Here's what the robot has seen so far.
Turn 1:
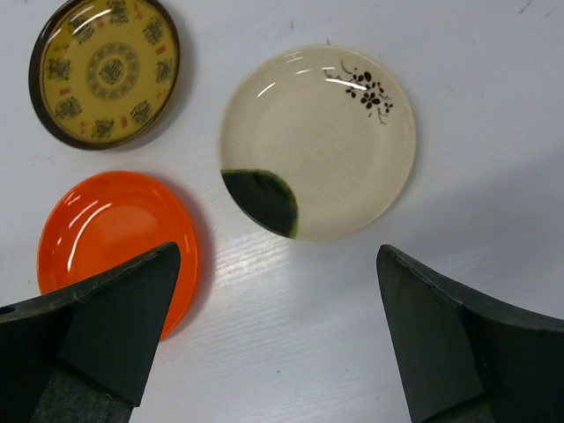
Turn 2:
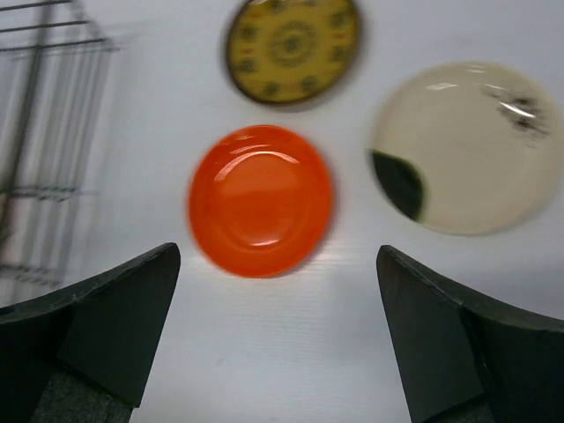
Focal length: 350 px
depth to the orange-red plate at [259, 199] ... 14 inches
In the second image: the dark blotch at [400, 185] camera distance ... 12 inches
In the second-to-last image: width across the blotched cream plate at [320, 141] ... 6 inches
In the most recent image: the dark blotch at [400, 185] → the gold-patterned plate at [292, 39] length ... 8 inches
